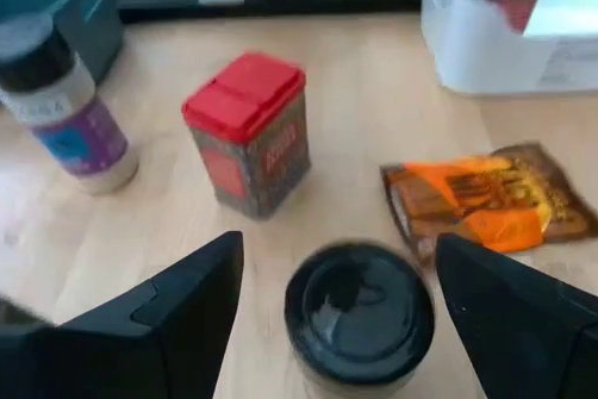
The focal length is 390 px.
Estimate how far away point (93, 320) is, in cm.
6.1
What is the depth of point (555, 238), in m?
0.229
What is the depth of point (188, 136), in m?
0.305
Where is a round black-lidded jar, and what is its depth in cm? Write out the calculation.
Pixel: (360, 313)
Endpoints: (285, 313), (433, 313)
Size in the image = 433 - 285 = 148 px
Physical size ≈ 4.2 cm
Distance = focal length * physical size / size in the image = 390 * 4.2 / 148 = 11.1 cm
